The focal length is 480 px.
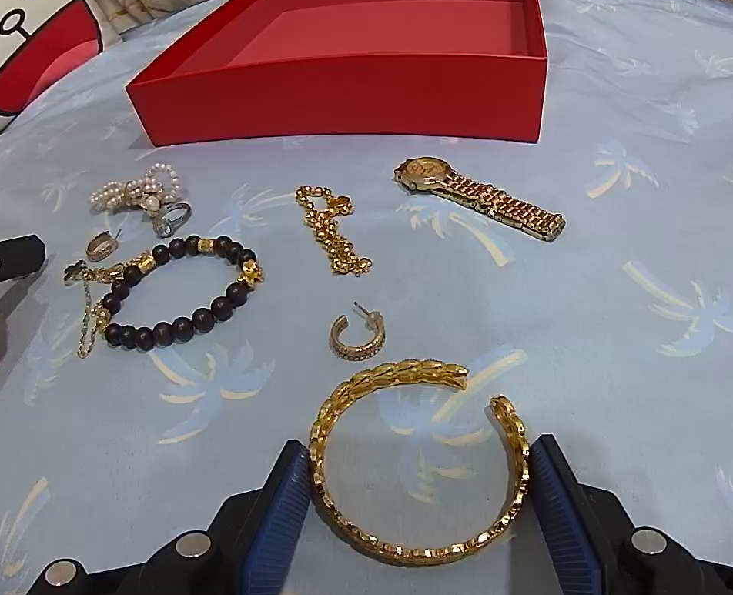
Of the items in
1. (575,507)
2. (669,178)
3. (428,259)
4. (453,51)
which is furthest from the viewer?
(453,51)

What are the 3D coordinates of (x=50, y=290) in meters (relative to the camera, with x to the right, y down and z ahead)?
(-0.158, -0.007, 0.199)

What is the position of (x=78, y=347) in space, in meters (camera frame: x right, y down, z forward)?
(-0.119, 0.018, 0.170)

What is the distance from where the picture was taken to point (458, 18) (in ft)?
1.131

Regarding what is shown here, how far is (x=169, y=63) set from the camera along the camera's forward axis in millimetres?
284

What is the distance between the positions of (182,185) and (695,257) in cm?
25.1

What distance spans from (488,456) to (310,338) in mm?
70

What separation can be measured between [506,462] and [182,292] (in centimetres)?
13.7

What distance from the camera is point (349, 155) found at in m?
0.236

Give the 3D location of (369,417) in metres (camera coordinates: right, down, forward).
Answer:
(0.000, 0.034, 0.135)

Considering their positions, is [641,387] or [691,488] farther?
[641,387]

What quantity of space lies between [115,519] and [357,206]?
15.4 cm

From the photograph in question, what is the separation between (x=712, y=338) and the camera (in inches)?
5.26

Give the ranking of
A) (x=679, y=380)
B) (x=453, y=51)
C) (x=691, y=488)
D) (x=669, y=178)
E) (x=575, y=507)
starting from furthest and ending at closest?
(x=453, y=51) > (x=669, y=178) > (x=679, y=380) > (x=691, y=488) > (x=575, y=507)

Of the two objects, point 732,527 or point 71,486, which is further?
point 71,486

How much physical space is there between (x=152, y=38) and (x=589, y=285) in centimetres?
51.3

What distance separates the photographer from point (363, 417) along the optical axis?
135 mm

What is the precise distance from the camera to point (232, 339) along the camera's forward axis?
0.162m

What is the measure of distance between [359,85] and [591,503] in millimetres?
212

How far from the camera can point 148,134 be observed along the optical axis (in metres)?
0.277

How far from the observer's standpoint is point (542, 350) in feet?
0.465

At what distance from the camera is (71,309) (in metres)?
0.186

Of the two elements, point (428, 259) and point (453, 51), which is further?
point (453, 51)
